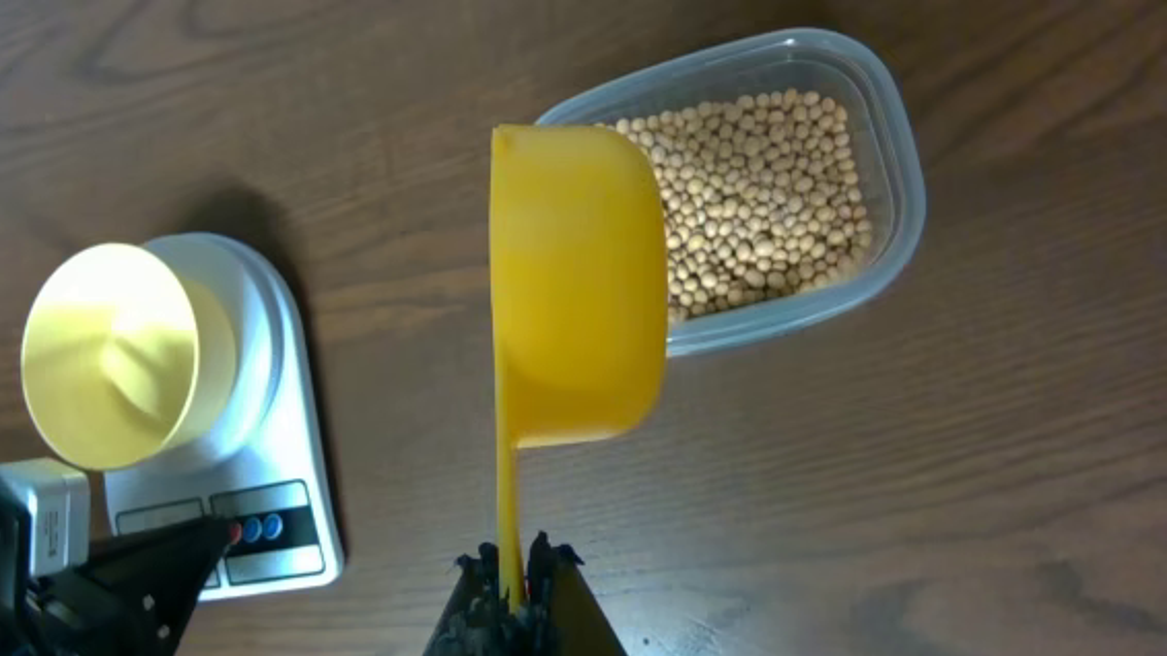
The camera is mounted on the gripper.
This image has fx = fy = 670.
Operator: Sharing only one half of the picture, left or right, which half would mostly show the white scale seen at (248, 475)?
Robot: Left.
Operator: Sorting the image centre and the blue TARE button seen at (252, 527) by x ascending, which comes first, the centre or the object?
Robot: The object.
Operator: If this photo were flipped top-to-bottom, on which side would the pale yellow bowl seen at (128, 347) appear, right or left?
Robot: Left.
